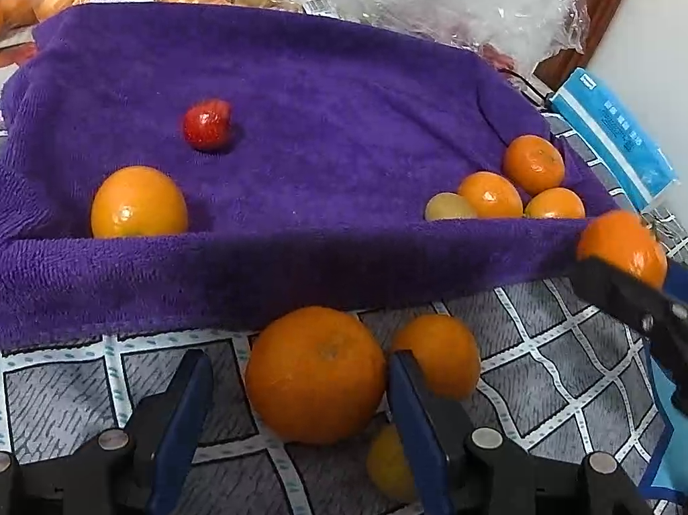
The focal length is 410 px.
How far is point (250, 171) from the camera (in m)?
0.183
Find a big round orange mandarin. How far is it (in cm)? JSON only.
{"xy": [139, 202], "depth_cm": 11.8}
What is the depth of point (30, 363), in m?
0.106
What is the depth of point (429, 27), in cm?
31.4
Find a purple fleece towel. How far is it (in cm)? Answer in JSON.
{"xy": [356, 123], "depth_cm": 23.6}
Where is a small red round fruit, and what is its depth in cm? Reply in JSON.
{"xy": [207, 123], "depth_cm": 17.1}
